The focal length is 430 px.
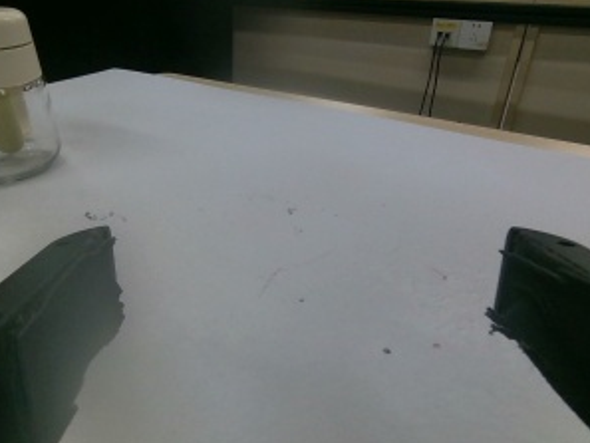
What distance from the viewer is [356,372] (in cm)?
17.5

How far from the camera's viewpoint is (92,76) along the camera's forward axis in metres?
0.60

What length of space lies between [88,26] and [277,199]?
0.88m

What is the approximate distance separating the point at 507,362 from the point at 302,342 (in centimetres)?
8.4

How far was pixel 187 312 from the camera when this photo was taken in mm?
200

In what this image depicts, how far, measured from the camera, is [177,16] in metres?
1.18

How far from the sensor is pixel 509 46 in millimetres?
1321

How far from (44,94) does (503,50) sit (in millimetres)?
1371

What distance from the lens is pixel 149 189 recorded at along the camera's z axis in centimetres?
30.6

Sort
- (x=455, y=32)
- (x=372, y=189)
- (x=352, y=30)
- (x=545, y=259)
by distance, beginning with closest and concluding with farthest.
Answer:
(x=545, y=259)
(x=372, y=189)
(x=455, y=32)
(x=352, y=30)

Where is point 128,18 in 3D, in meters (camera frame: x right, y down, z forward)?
(-0.410, -0.497, 1.023)

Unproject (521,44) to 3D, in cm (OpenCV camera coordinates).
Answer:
(66.3, -52.1, 130.4)

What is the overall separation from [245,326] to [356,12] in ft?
4.88

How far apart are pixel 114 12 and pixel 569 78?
4.128ft

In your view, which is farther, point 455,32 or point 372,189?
point 455,32

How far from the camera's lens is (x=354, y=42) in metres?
1.50

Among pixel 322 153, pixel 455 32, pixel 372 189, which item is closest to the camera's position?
pixel 372 189

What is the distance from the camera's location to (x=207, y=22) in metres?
1.30

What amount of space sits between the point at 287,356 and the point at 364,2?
1493 millimetres

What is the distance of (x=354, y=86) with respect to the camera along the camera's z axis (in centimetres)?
158.1

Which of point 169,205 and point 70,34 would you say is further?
point 70,34

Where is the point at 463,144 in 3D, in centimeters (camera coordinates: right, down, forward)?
(15.1, -7.0, 39.7)

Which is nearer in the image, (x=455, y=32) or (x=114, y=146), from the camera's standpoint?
(x=114, y=146)
